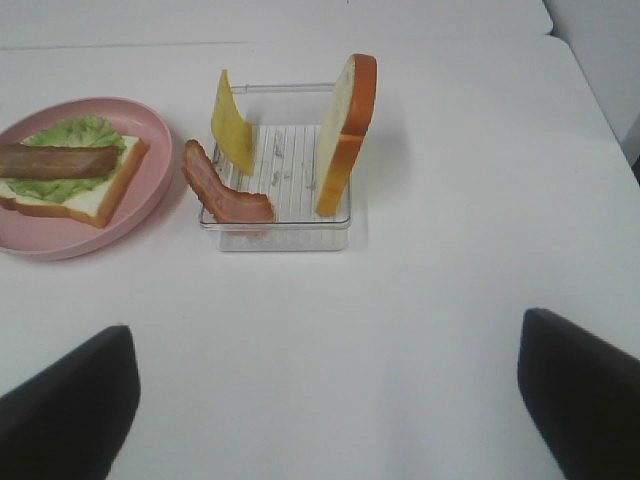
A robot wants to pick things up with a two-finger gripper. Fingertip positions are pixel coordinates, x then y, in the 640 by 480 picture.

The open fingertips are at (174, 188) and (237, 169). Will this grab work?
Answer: Yes

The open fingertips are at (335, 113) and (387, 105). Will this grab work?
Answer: Yes

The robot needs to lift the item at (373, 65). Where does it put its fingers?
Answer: [[275, 252], [282, 197]]

